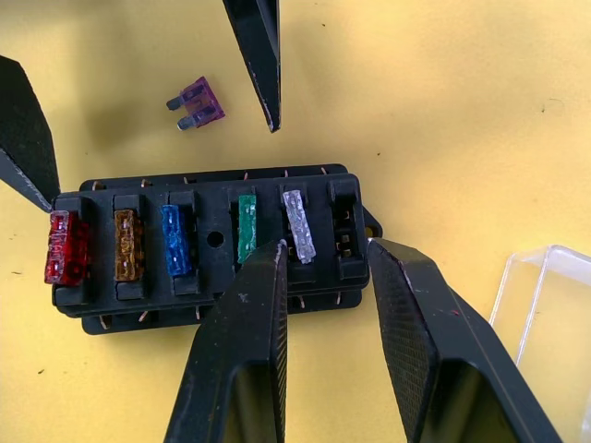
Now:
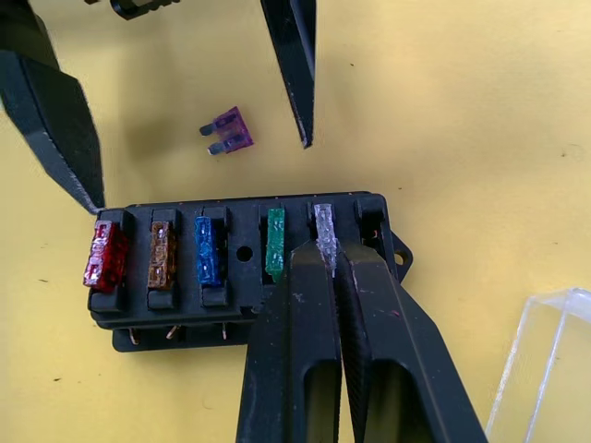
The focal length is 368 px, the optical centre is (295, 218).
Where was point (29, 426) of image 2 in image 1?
[17, 419]
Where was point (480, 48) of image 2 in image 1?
[457, 0]
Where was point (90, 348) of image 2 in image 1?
[73, 337]
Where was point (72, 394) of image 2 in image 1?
[59, 384]
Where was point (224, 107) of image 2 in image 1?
[191, 78]
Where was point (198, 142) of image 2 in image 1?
[165, 118]
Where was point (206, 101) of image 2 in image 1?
[171, 72]
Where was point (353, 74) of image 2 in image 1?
[325, 35]
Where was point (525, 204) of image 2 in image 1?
[505, 163]
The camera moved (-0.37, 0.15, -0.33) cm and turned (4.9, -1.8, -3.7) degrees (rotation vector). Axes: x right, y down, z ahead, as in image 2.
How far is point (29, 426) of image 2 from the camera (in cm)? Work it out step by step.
Match in image 1: (17, 419)
Lens distortion: small
Corrected for the turn = (17, 419) rotated by (-4.9, 1.8, 3.7) degrees = (8, 437)
Disparity in x = 8 - 29 = -21 px
Pixels from centre = 8 - 295 = -287 px
Depth = (focal length × move right - pixels from centre × move ahead) / disparity = (368 × (-0.37) - (-287) × (-0.33)) / (-21) = (-136.16 - 94.71) / (-21) = -230.87 / (-21) = 11.0 cm
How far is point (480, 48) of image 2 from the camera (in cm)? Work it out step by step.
Match in image 1: (457, 0)
Lens distortion: small
Corrected for the turn = (457, 0) rotated by (-4.9, 1.8, 3.7) degrees = (476, 48)
Disparity in x = 476 - 480 = -4 px, too small to triangulate
Estimated depth ≈ 16.9 cm
